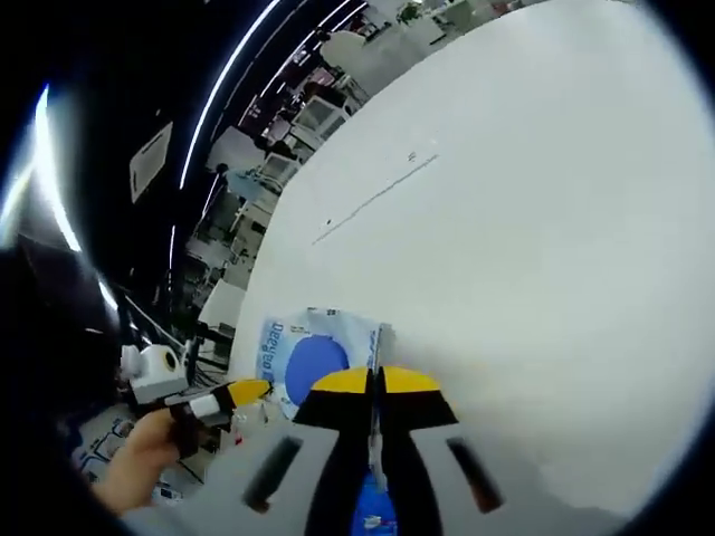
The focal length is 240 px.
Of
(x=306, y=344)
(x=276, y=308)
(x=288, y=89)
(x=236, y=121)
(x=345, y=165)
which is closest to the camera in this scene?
(x=306, y=344)

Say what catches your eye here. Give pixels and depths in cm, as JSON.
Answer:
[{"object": "packet", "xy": [313, 356], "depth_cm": 17.3}]

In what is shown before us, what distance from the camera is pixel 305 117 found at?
221.3 cm

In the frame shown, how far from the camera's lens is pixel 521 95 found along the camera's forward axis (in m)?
0.207

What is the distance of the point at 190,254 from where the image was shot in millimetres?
4281

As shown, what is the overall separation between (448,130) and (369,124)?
1.161ft

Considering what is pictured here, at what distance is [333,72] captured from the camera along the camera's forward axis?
2352 millimetres

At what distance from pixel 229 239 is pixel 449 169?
560.4 cm

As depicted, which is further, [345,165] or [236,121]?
[236,121]

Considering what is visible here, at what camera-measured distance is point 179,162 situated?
324.3cm

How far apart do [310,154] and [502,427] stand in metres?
3.306

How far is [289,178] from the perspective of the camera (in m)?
2.817

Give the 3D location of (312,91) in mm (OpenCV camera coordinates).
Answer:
(-675, -1978, 2161)

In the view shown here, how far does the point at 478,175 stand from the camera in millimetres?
220

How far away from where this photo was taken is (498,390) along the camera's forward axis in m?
0.125

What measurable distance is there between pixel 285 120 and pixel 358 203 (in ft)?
10.847

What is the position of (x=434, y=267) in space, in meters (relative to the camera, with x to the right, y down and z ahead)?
(0.060, 0.007, 0.217)

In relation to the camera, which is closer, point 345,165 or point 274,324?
point 274,324
